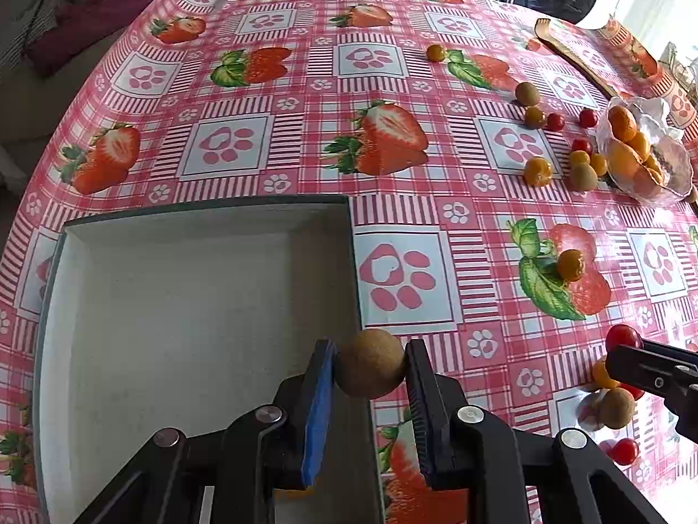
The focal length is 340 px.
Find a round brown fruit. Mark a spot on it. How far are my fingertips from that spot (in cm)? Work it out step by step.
Where the fingertips would meet: pixel (370, 350), depth ≈ 13.1 cm
Round brown fruit: pixel (368, 366), depth ≈ 10.6 cm
Forward = object depth - fingertip depth = 10.6 - 13.1 = -2.5 cm
Right of the fingertips ≈ 0.0 cm
Down from the fingertips ≈ -0.1 cm
Total distance = √(forward² + right² + down²) = √((-2.5)² + 0.0² + (-0.1)²) = 2.5 cm
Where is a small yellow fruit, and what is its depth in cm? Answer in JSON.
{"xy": [599, 162], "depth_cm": 25.6}
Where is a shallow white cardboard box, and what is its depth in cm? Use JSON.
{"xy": [178, 317], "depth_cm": 18.3}
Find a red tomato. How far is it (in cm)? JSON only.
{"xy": [620, 334], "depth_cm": 15.1}
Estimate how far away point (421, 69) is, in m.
0.313
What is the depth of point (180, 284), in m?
0.192
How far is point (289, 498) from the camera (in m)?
0.145
